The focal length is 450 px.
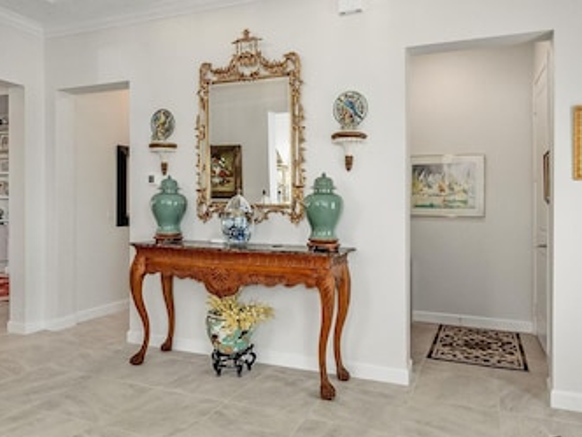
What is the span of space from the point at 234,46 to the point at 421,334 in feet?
10.2

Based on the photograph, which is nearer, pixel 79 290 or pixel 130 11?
pixel 130 11

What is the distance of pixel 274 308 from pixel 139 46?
8.46ft

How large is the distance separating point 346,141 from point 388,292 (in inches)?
44.0

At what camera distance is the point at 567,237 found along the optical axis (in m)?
2.77

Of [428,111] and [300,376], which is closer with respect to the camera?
[300,376]

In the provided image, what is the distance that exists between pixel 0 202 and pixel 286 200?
24.6ft

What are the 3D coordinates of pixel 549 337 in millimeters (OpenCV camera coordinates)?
(1735, 794, 3001)

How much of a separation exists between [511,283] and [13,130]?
5156 mm

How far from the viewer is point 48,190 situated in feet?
15.0

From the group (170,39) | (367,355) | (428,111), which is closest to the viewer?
(367,355)

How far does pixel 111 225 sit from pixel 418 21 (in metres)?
4.06

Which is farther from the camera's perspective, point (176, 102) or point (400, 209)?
point (176, 102)

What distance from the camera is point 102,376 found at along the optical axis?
11.1ft

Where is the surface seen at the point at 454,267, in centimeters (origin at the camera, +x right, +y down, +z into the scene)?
(172, 50, 468)

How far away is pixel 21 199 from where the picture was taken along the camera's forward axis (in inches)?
178

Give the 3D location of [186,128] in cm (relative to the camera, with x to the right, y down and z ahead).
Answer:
(-87, -76, 382)

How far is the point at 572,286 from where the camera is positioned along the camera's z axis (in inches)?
109

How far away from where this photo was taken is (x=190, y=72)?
379 centimetres

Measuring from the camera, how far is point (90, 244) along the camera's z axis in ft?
16.7

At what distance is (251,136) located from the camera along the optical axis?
11.8 feet

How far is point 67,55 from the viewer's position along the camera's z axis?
14.4ft

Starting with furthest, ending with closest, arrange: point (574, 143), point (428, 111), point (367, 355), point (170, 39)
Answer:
1. point (428, 111)
2. point (170, 39)
3. point (367, 355)
4. point (574, 143)
